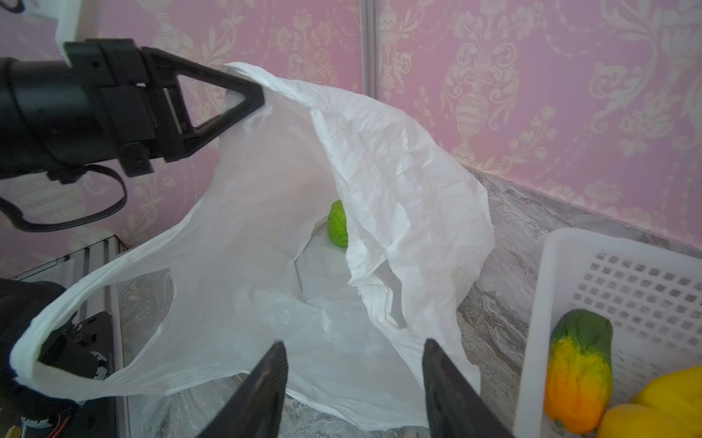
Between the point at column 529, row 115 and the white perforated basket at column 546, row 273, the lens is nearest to the white perforated basket at column 546, row 273.
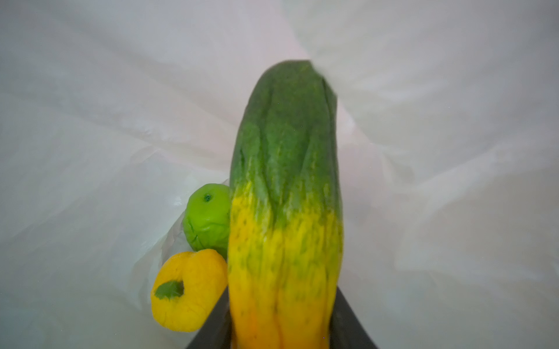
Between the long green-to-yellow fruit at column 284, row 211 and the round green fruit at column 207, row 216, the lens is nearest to the long green-to-yellow fruit.
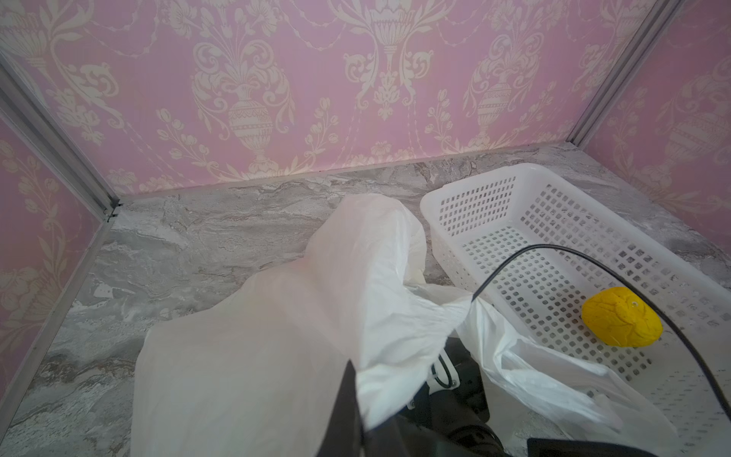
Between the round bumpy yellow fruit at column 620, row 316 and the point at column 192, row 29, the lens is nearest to the round bumpy yellow fruit at column 620, row 316.
